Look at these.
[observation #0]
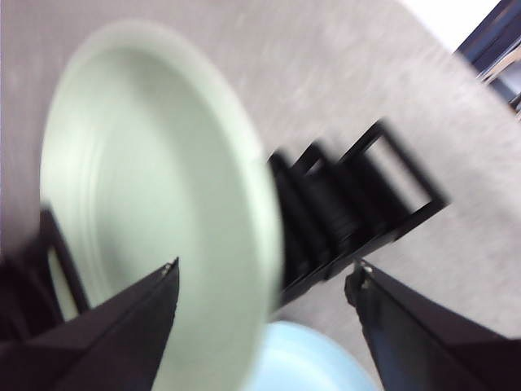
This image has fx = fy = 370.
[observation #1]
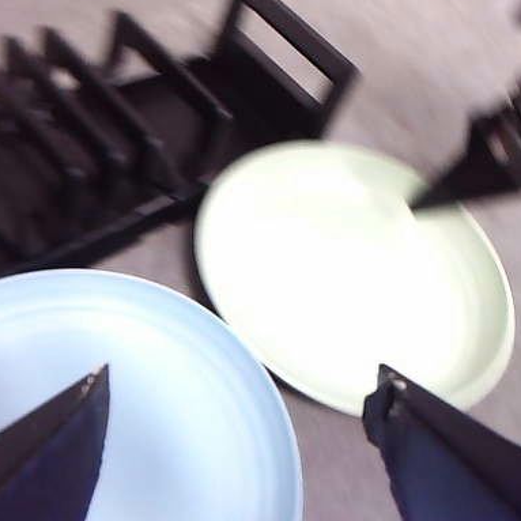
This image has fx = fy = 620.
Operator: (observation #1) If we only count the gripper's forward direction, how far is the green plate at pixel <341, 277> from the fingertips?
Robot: 253 mm along the approach axis.
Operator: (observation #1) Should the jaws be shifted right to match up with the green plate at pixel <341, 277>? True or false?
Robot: True.
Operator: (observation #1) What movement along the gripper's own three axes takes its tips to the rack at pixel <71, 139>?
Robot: Move 87 mm left, 20 mm up and 202 mm forward.
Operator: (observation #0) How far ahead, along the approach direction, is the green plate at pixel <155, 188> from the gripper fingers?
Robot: About 85 mm along the axis.
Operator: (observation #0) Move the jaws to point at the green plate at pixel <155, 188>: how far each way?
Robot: Slide 64 mm left and 2 mm up.
